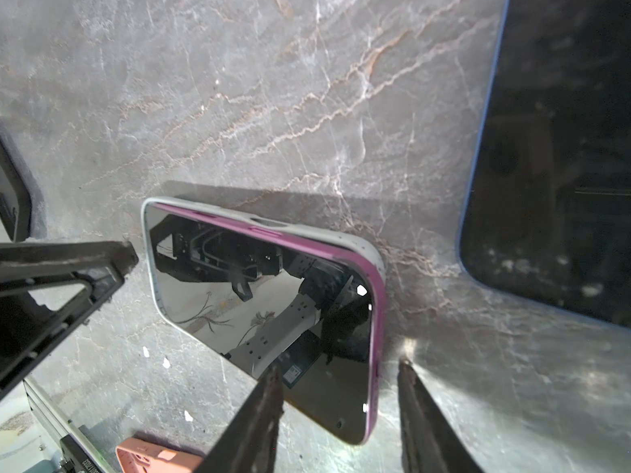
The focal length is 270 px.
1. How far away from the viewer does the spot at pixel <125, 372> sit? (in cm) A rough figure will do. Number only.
27
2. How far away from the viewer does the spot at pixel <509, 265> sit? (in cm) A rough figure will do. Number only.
7
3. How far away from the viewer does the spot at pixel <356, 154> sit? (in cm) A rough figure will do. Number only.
10
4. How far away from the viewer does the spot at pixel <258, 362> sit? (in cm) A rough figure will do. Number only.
13
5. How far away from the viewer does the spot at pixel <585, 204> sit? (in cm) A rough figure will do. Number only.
6
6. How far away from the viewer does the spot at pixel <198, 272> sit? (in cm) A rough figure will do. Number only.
14
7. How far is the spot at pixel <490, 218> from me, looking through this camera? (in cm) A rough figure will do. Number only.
7
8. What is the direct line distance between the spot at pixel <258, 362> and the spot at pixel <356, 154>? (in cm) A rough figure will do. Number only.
9
